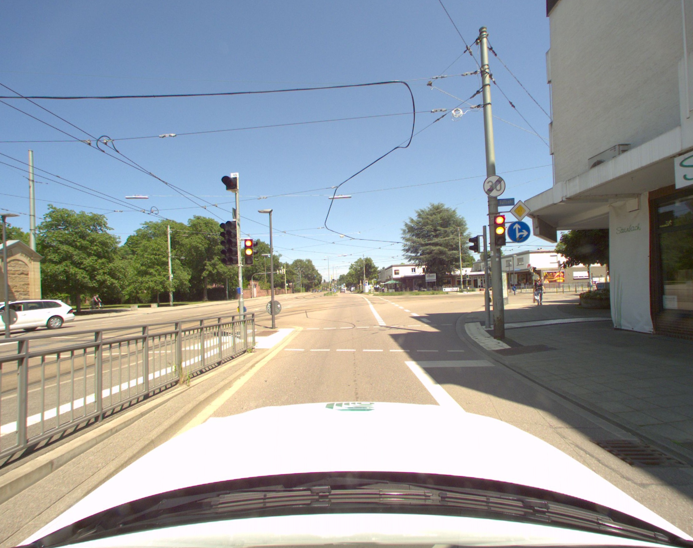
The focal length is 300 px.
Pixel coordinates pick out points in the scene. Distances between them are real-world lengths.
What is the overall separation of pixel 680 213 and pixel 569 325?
3683 mm

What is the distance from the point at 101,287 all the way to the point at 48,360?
3219 centimetres

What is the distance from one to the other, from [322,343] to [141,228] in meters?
51.6

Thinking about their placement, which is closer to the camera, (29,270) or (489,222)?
(489,222)

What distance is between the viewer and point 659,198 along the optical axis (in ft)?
22.6

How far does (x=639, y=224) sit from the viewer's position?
7251mm

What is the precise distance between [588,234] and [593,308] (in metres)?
3.30

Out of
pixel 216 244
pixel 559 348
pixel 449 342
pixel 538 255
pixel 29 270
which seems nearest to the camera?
pixel 559 348

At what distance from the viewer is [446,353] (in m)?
7.02

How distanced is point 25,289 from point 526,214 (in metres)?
29.8

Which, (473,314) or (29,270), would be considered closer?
(473,314)

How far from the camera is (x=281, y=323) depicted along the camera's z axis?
45.1 ft

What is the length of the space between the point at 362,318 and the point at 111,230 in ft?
92.4

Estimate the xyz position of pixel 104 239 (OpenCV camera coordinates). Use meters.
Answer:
(-21.51, -3.01, 26.87)

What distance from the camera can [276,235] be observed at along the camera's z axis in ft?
126

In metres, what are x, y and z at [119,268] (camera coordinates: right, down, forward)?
(-21.40, -0.46, 28.41)

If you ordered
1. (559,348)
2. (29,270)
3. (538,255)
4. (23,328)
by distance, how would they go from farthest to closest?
(538,255), (29,270), (23,328), (559,348)

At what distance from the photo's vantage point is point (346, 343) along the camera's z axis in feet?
27.6

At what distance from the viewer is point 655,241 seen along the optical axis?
7012 millimetres

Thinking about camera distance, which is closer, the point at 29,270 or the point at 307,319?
the point at 307,319

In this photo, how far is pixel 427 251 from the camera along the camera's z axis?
6055 cm

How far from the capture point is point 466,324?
451 inches

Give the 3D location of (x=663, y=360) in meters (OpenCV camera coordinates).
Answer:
(5.36, 1.45, 5.04)
